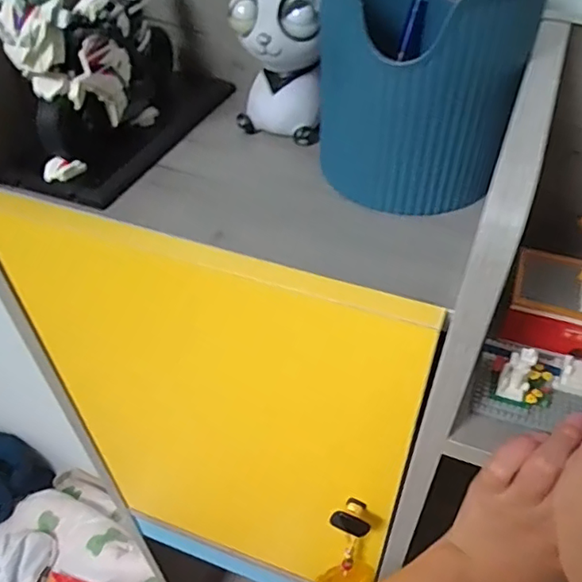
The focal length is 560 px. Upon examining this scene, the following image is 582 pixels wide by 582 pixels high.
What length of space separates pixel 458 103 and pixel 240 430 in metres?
0.702

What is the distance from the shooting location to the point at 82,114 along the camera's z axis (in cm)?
34.7

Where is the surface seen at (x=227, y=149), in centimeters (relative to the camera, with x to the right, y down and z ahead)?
(-4.5, -10.0, 41.1)

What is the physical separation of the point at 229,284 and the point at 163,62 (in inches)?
15.60

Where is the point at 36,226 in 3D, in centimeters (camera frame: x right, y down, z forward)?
(-19.8, -4.9, 44.8)

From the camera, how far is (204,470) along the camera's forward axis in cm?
88.2

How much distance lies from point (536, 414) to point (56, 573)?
1.082m

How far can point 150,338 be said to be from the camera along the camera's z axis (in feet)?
2.359

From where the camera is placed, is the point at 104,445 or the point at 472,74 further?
the point at 104,445

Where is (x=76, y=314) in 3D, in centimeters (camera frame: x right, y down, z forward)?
(-22.3, 2.5, 59.0)

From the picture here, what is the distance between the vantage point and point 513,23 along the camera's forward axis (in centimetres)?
27.0

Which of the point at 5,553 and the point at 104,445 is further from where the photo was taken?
the point at 5,553

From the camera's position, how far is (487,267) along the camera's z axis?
22.8 cm

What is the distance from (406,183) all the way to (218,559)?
24.37 inches

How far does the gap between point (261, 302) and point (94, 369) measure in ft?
0.861

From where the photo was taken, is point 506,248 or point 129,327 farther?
point 129,327

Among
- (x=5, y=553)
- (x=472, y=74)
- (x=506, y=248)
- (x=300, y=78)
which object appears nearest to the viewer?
(x=506, y=248)

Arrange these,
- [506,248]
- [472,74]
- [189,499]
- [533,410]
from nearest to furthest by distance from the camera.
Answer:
[506,248]
[472,74]
[533,410]
[189,499]

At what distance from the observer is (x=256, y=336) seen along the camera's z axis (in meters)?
0.853

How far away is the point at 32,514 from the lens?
3.949 ft

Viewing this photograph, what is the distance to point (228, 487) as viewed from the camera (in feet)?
2.979

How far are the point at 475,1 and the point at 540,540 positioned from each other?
282 mm

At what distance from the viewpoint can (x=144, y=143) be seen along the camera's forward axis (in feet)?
1.250
